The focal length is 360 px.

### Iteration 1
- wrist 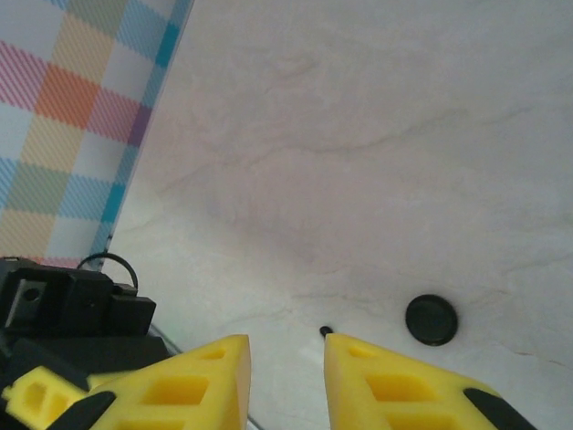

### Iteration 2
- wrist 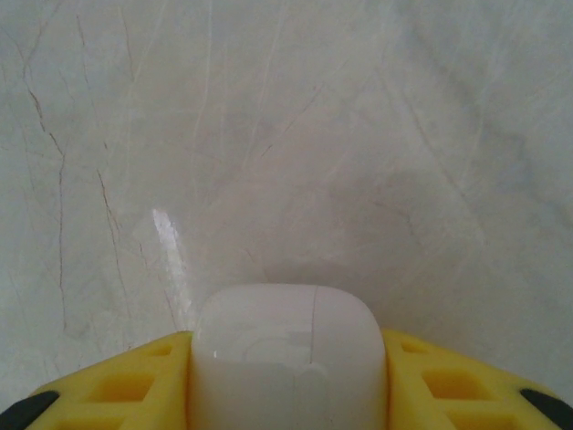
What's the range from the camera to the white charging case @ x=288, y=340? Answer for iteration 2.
7.0 cm.

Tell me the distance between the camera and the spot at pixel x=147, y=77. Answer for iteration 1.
72.5 cm.


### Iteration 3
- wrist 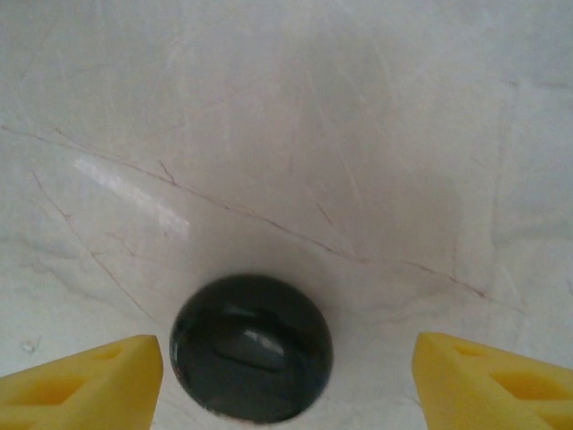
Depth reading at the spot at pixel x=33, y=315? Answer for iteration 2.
12.5 cm.

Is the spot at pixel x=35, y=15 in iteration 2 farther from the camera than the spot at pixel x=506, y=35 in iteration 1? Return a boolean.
False

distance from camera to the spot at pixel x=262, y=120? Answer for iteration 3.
9.5 cm.

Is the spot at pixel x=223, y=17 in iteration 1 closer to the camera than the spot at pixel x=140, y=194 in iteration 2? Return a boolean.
False

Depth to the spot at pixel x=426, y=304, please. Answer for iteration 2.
9.4 cm.

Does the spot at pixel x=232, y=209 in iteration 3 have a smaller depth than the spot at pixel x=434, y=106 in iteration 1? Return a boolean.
True

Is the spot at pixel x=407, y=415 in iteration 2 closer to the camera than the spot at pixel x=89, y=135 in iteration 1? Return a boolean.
True

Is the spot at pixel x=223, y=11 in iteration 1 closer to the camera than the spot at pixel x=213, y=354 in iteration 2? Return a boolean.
False

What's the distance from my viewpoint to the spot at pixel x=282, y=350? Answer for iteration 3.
9.9 cm.

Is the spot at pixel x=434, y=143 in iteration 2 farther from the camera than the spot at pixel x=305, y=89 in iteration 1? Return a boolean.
False

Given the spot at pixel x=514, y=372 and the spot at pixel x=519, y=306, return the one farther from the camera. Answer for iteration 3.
The spot at pixel x=519, y=306.

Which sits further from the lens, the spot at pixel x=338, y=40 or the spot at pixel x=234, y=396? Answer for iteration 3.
The spot at pixel x=234, y=396.

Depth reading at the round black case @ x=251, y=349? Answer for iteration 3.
10.1 cm.

